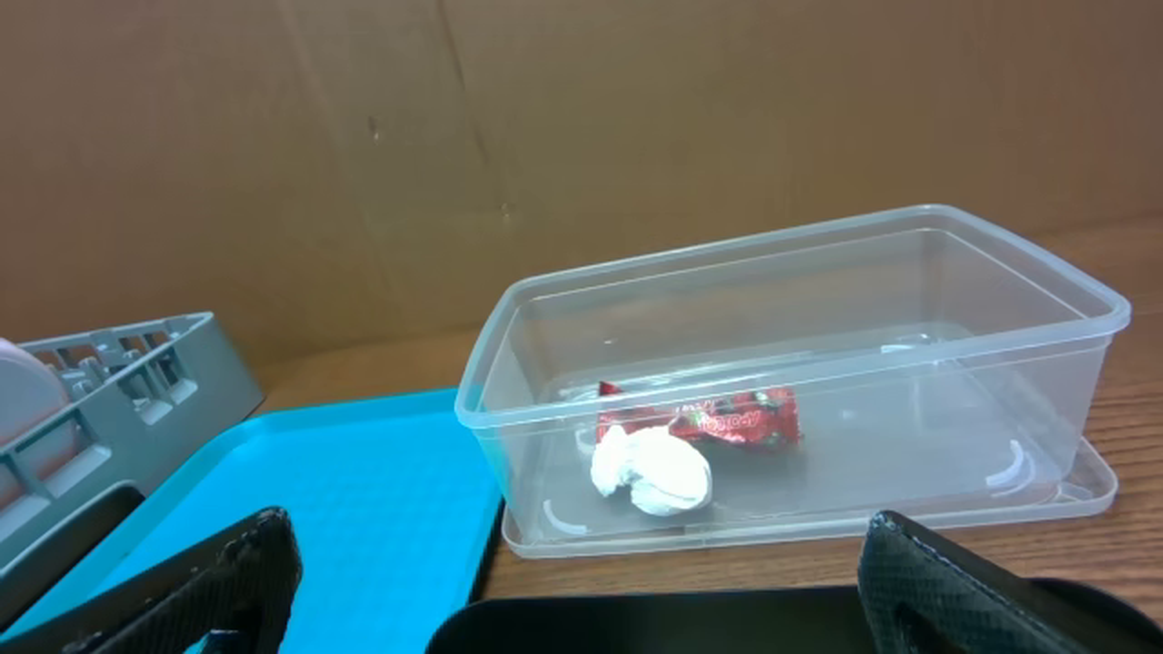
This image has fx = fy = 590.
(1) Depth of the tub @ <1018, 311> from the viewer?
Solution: 32.7 centimetres
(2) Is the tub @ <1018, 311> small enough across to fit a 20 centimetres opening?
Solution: No
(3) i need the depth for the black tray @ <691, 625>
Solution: 24.9 centimetres
